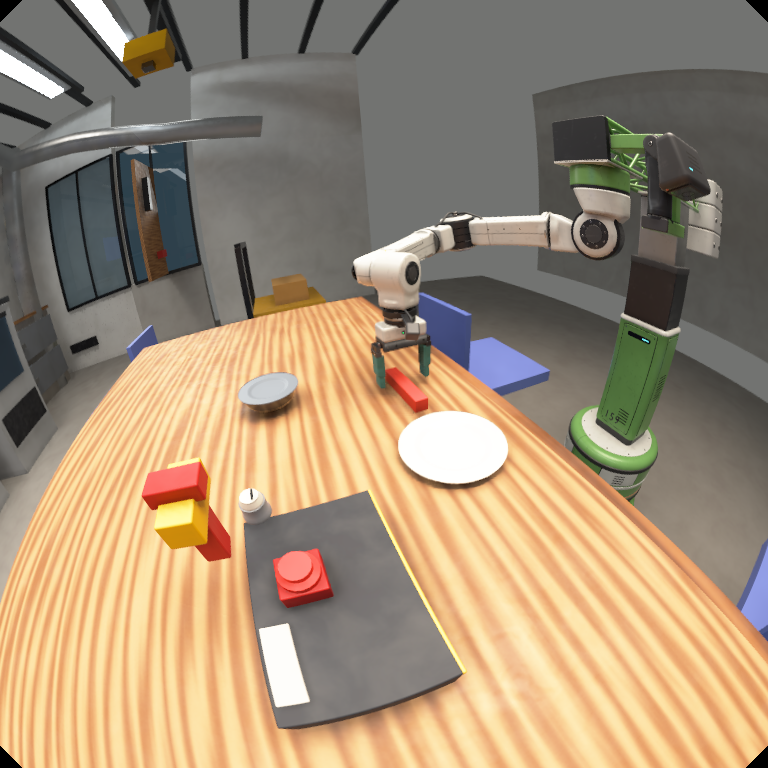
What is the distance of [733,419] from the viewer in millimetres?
1490

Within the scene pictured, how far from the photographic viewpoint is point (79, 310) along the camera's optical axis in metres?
3.251

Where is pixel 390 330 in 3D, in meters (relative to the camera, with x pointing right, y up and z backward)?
(0.012, 0.102, -0.602)

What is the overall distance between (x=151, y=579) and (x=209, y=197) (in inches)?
188.32

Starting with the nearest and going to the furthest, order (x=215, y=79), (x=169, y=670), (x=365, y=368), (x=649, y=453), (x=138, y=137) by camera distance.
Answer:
(x=169, y=670) → (x=365, y=368) → (x=649, y=453) → (x=138, y=137) → (x=215, y=79)

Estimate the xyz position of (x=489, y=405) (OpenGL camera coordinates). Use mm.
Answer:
(209, -43, -605)

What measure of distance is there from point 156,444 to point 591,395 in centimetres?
255.4

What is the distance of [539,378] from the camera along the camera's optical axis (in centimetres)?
124.4

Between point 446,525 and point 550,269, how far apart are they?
25.133ft

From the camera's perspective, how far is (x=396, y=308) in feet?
1.920

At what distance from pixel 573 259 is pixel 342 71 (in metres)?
5.730

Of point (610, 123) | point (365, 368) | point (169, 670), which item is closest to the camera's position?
point (169, 670)

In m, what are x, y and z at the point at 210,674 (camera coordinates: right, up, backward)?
(-0.182, -0.305, -0.197)

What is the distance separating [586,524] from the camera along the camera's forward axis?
338 millimetres

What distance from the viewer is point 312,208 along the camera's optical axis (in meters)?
4.084

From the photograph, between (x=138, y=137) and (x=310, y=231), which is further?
(x=310, y=231)

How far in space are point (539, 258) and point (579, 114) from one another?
11.967 ft

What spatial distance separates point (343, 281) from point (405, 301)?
4.494 m

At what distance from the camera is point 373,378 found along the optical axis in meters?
0.736

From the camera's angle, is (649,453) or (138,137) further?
(138,137)

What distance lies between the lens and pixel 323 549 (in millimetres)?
300

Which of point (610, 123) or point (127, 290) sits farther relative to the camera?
point (127, 290)

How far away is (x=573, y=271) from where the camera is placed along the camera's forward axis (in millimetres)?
5769
